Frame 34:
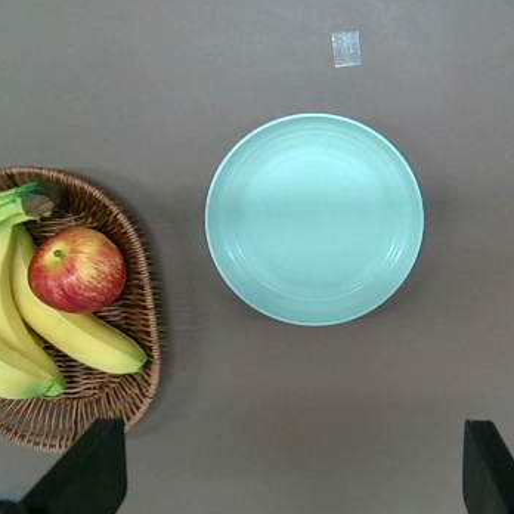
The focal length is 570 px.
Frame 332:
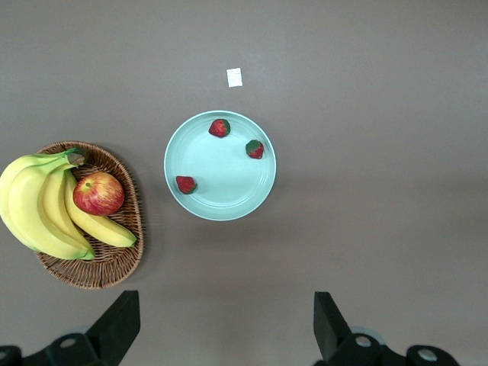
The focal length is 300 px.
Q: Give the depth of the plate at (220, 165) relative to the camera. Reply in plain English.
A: From the viewpoint of this photo, the plate at (220, 165) is 54.3cm away.
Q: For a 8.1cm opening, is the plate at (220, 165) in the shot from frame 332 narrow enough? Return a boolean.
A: False
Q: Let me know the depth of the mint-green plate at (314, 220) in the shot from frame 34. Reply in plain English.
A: Looking through the camera, the mint-green plate at (314, 220) in the shot from frame 34 is about 53.9cm away.
